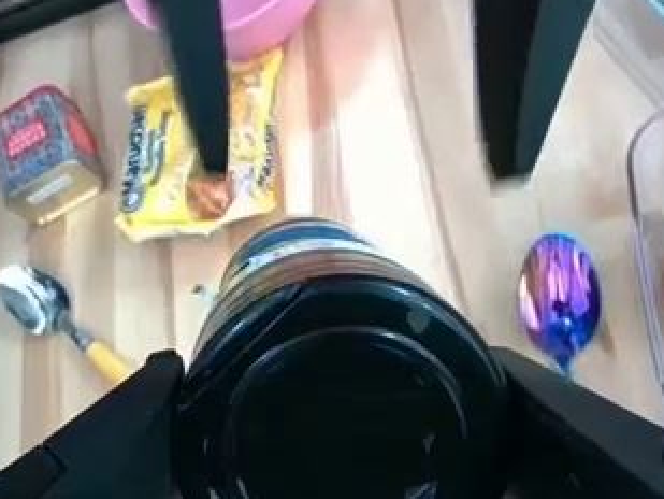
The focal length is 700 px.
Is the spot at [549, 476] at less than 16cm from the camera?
Yes.
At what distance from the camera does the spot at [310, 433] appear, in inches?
3.4in.
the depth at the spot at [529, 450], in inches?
3.7in.
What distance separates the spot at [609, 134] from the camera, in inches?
17.1in.
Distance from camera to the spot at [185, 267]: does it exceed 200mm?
Yes.
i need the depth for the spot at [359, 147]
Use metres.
0.478m.
